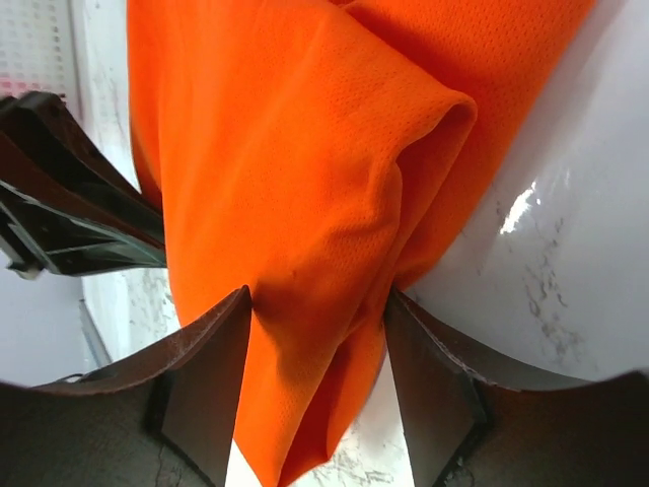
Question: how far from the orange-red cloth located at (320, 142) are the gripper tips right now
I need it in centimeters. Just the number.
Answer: 6.3

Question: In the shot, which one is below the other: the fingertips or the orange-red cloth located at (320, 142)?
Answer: the fingertips

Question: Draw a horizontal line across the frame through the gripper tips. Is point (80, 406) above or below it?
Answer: below

